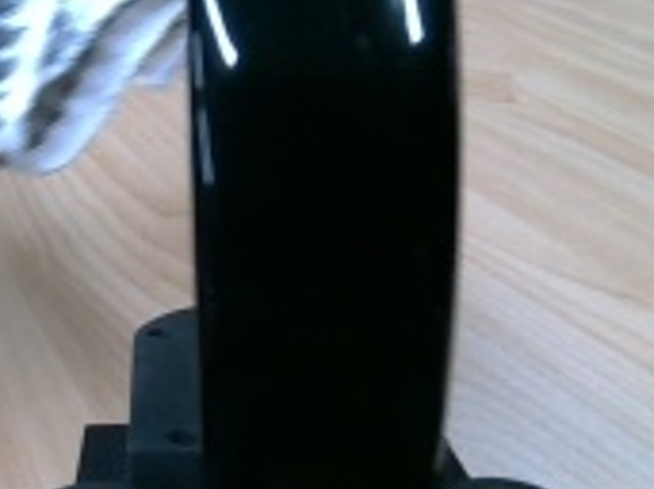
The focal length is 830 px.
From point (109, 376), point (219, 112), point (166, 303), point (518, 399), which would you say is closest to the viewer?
point (219, 112)

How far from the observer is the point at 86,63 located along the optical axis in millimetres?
236

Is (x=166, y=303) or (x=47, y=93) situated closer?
(x=47, y=93)

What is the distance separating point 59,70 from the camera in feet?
0.767

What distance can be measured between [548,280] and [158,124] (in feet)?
0.747

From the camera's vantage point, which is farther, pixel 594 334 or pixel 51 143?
pixel 594 334

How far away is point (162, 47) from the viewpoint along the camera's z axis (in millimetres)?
240

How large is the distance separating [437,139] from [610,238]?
11.79 inches

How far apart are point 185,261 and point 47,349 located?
70 mm

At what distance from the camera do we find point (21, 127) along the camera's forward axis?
231mm

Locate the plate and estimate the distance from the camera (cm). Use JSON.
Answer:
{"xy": [327, 147], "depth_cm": 5.0}

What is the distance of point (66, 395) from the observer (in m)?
0.299

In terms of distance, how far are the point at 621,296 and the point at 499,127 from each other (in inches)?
4.70

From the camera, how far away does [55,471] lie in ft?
0.886

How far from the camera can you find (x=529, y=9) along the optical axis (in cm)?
49.0

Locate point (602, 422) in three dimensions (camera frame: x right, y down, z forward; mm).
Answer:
(82, 55, 267)

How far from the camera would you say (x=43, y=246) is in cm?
37.5

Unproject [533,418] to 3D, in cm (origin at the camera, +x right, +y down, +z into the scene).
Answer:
(6.3, 5.5, 27.1)

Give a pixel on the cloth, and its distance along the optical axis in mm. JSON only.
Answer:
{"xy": [1, 40], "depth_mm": 239}
